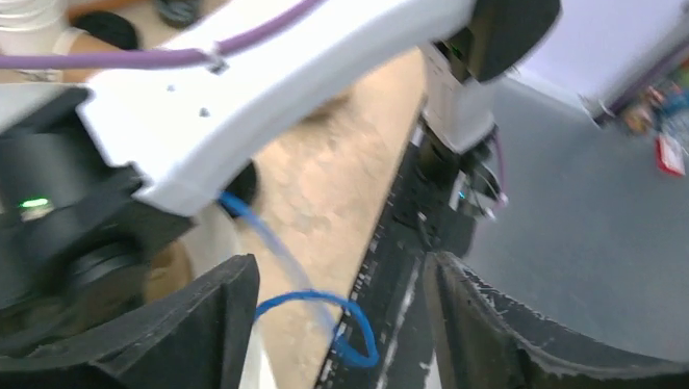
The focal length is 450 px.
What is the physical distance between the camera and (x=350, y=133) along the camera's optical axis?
2.105 feet

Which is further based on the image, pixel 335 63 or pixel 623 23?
pixel 623 23

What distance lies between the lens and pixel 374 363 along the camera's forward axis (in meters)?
0.498

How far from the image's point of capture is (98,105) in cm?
19.9

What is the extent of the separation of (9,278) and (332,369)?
0.352 metres

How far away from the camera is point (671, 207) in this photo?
70.6 cm

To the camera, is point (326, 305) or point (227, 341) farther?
point (326, 305)

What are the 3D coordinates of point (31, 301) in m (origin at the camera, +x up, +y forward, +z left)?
(-0.046, 0.200, 0.135)

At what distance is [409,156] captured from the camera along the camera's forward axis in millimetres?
636

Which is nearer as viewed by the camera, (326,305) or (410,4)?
(410,4)

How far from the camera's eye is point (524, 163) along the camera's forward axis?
68.2 cm

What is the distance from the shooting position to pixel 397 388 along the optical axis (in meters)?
0.489

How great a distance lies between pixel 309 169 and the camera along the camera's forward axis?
60.0cm

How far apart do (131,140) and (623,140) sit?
813 mm

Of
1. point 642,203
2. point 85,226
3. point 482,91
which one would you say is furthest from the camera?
point 642,203

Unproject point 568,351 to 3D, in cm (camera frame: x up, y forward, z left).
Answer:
(-2.4, 6.8, -3.5)

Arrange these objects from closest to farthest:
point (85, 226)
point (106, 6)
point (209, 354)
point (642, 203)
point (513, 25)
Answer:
1. point (209, 354)
2. point (85, 226)
3. point (513, 25)
4. point (106, 6)
5. point (642, 203)

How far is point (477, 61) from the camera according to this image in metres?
0.253

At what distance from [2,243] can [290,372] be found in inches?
13.23

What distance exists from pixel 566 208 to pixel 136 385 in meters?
0.692

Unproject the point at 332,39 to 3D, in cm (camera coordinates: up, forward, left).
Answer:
(6.7, 19.3, 0.5)

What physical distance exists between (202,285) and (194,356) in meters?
0.020

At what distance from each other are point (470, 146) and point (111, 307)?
0.382 m
